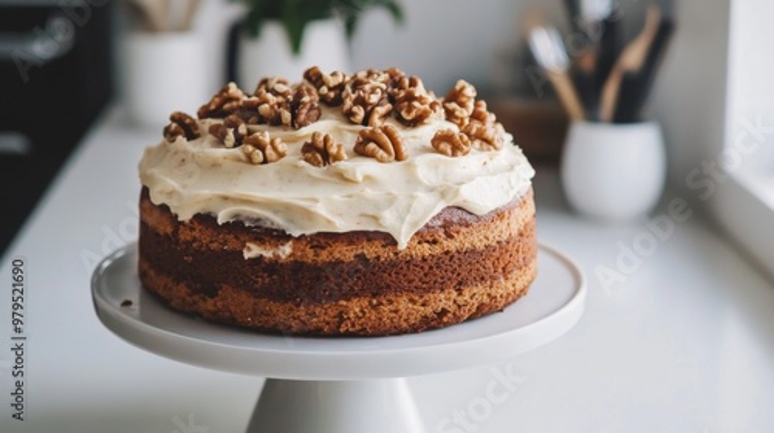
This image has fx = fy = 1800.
**How far is the cake stand plate rim @ (338,354) from where the picture was taken? Answer in a sentence.**
The range from the camera to the cake stand plate rim @ (338,354) is 3.3 ft.

**Depth estimate for the layered cake @ (336,207), please. Answer in a sentence.**
The z-distance from the camera to the layered cake @ (336,207) is 3.4 ft.

**Depth check: which is nearer the camera, the white ceramic pot @ (282,56) or the chopped walnut @ (381,144)? Answer in a sentence.**
For the white ceramic pot @ (282,56) versus the chopped walnut @ (381,144), closer to the camera is the chopped walnut.

**Camera-to-spot at pixel (71,330) range? Answer in a sentence.**
Along the camera's viewing axis, the spot at pixel (71,330) is 4.4 ft out.

**Are the camera and the spot at pixel (22,143) more than 3.6 ft apart? Answer yes or no.**
Yes.

